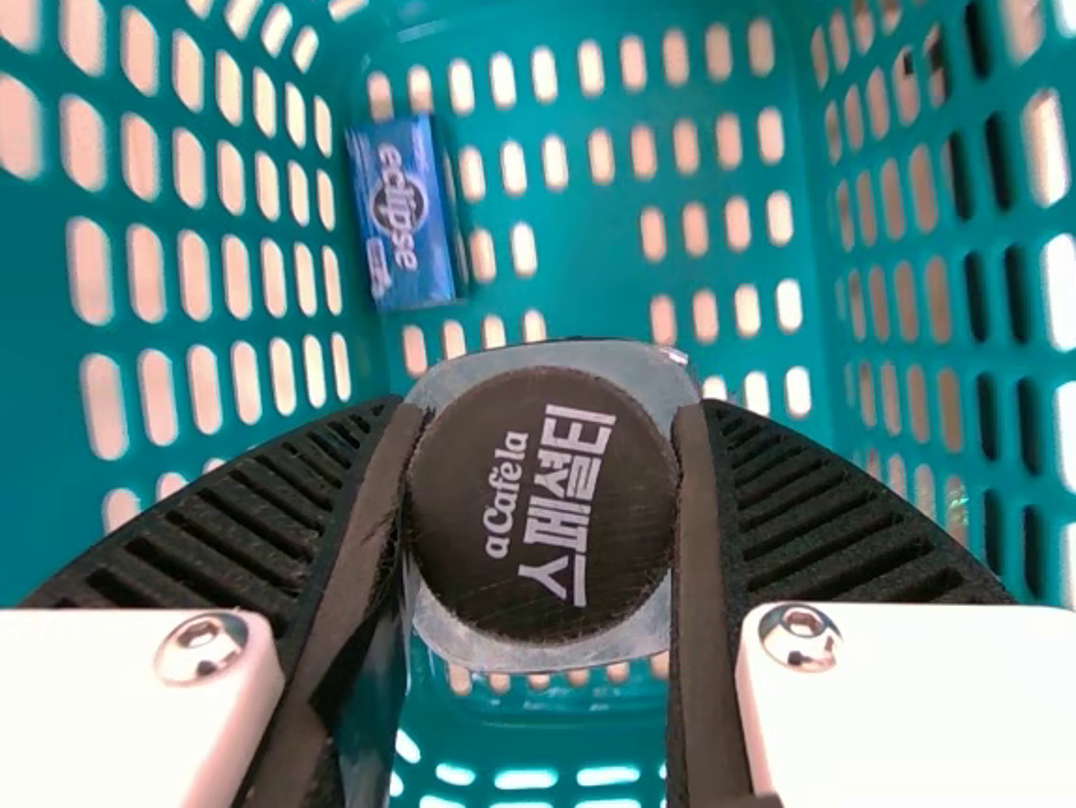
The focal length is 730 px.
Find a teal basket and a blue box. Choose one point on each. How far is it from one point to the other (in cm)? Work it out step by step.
Teal basket: pixel (865, 160), depth ~ 25.4 cm
Blue box: pixel (405, 220), depth ~ 29.3 cm
Gap across the image ~ 17.1 cm
Depth gap = 29.3 - 25.4 = 3.9 cm
Distance = sqrt(gap across the image**2 + depth gap**2) = sqrt(17.1**2 + 3.9**2) = 17.5 cm
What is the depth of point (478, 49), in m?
0.309
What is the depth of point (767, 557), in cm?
8.5
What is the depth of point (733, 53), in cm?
30.6
